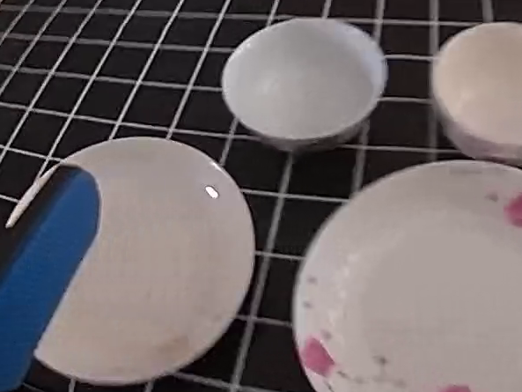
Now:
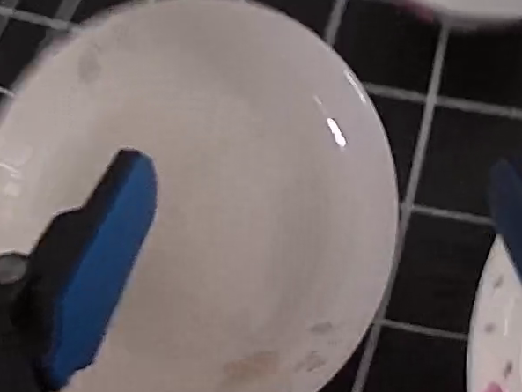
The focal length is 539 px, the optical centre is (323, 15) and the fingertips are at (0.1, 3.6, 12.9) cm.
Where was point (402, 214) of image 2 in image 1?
[261, 257]
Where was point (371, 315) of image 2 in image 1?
[238, 309]
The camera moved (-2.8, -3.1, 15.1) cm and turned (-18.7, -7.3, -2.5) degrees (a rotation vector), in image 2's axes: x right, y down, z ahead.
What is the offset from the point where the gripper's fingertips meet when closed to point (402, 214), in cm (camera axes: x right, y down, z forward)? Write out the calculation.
Match in image 1: (261, 257)
Lens distortion: too large to triangulate
Depth by eye ≈ 19.0 cm
Right of the camera ≈ 2.9 cm
Down from the camera ≈ 7.4 cm
Offset = (right, down, depth) − fingertips = (2.9, 7.4, 19.0) − (0.1, 3.6, 12.9) = (2.8, 3.8, 6.1) cm
Would closing now pinch that exact spot? no
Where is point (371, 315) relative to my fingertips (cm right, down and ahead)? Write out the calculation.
Match in image 1: (238, 309)
Lens distortion: large, but it mostly cancels out here
Corrected for the turn = (238, 309) rotated by (18.7, 7.3, 2.5) degrees = (306, 105)
Parallax in y = 105 − 315 = -210 px
Pixels from centre = 105 − 15 = 90 px
Depth = (focal length × move down − pixels from centre × move ahead) / parallax = (539 × (-3.1) − 90 × 15.1) / (-210) = (-1670.9 − 1359) / (-210) = -3029.9 / (-210) = 14.4 cm
Right of the camera ≈ 1.5 cm
Down from the camera ≈ 9.1 cm
Offset = (right, down, depth) − fingertips = (1.5, 9.1, 14.4) − (0.1, 3.6, 12.9) = (1.4, 5.5, 1.5) cm
Would closing now pinch that exact spot? no
